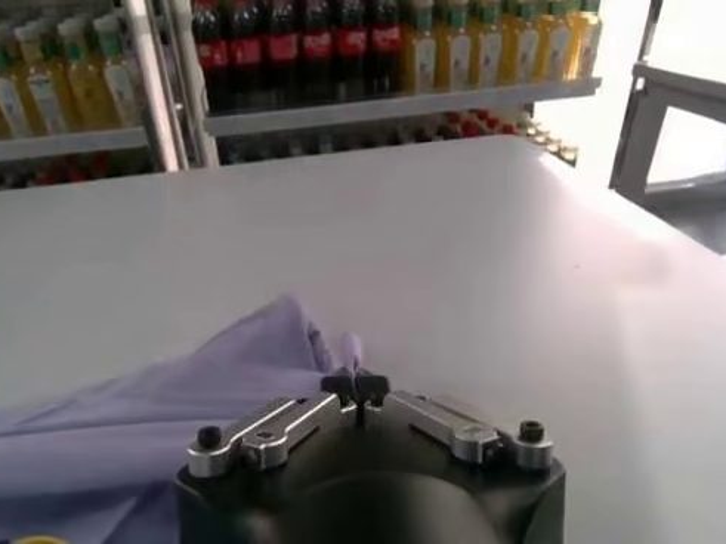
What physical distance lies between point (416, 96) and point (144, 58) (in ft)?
1.76

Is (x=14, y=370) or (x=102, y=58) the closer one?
(x=14, y=370)

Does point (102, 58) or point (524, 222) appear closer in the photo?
point (524, 222)

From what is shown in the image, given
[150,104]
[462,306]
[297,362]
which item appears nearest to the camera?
[297,362]

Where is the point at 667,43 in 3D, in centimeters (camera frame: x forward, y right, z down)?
(182.1, 110.3, -82.8)

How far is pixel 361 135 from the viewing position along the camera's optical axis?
131.0 cm

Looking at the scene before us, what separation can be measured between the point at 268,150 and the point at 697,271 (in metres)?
1.05

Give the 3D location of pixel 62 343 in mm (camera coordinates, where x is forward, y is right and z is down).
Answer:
(294, -186, 44)

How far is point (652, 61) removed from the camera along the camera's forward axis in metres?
0.96

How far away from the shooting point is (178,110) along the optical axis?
917 mm

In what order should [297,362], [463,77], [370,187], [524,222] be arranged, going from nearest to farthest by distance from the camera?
[297,362] → [524,222] → [370,187] → [463,77]

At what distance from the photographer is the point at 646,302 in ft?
1.01

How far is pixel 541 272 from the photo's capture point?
1.119 ft

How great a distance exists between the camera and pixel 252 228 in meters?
0.41

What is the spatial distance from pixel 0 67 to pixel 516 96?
1041mm

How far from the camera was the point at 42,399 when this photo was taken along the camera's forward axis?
0.26 m

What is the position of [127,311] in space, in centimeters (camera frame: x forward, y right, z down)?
(32.1, -15.8, 2.6)

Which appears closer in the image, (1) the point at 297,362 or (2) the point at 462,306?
(1) the point at 297,362

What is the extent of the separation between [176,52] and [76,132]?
10.87 inches

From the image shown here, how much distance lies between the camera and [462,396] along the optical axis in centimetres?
24.9

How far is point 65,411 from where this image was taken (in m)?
0.24

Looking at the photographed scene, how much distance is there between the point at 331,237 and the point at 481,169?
0.653 ft

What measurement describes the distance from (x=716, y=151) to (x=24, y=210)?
2.54 metres
